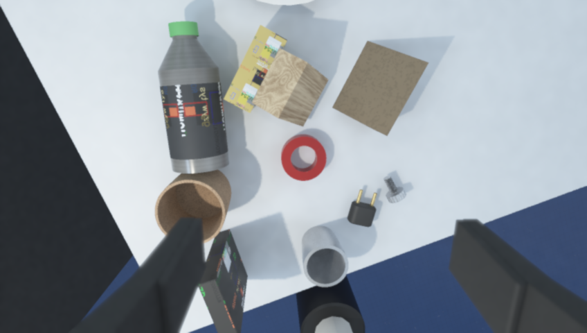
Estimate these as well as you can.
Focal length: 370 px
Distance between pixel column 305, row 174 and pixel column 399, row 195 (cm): 12 cm
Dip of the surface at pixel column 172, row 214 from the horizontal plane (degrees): 89 deg
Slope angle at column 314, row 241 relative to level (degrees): 88 deg
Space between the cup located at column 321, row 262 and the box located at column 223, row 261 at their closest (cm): 8 cm
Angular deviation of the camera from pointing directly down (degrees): 14 deg
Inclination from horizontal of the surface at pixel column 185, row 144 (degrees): 13 deg
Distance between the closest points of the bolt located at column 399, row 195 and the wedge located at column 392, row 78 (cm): 6 cm
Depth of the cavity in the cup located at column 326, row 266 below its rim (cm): 6 cm
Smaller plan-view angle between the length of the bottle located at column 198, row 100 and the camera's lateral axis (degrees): 86 deg
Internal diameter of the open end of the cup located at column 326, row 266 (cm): 5 cm
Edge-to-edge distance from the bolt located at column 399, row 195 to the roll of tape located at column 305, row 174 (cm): 8 cm
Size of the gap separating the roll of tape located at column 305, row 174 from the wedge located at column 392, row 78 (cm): 4 cm
